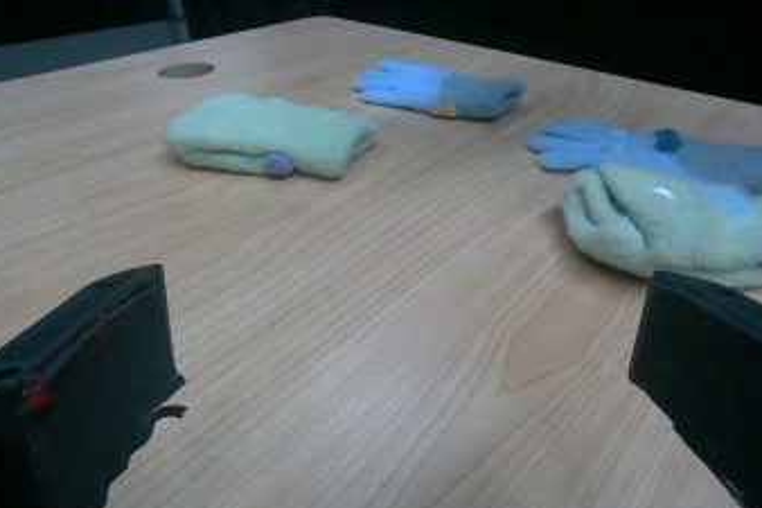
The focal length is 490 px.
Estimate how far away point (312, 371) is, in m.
0.17
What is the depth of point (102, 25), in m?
1.54
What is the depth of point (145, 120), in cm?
34.5
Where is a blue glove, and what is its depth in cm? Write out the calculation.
Position in the image: (442, 89)
Edge pixels: (358, 78), (518, 104)
Size in pixels = sqrt((518 - 358)**2 + (104 - 78)**2) = 162 px
Real size ~ 12.8 cm
Distance from the camera = focal length * real size / size in pixels = 490 * 12.8 / 162 = 38.7 cm
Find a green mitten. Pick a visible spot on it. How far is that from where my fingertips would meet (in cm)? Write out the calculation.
Where the fingertips would meet: at (397, 303), depth ~ 11.4 cm
Green mitten: at (267, 134), depth ~ 27.3 cm
Ahead = object depth - fingertip depth = 27.3 - 11.4 = 15.9 cm
Right of the fingertips ~ -5.9 cm
Down from the fingertips ~ -8.4 cm
Total distance = sqrt(ahead**2 + right**2 + down**2) = sqrt(15.9**2 + (-5.9)**2 + (-8.4)**2) = 18.9 cm
